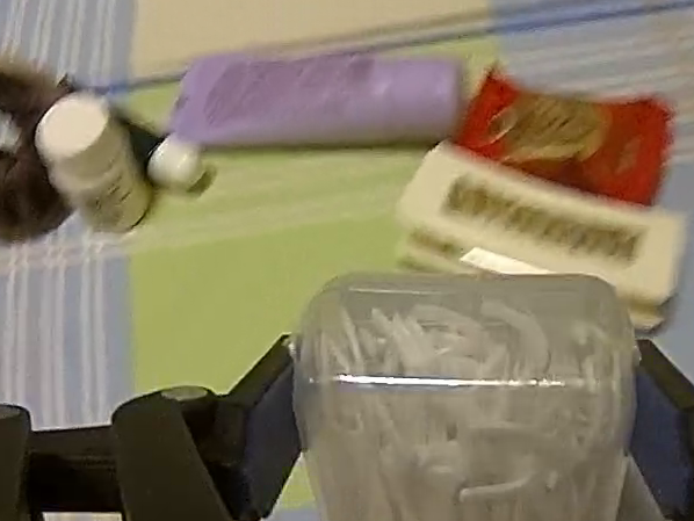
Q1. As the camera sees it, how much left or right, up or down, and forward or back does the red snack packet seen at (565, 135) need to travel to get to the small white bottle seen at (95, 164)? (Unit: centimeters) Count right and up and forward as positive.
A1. [-14.9, -0.9, -2.5]

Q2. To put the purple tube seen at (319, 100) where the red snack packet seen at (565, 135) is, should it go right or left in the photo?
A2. right

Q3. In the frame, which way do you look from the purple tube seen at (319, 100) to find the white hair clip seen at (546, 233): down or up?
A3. down

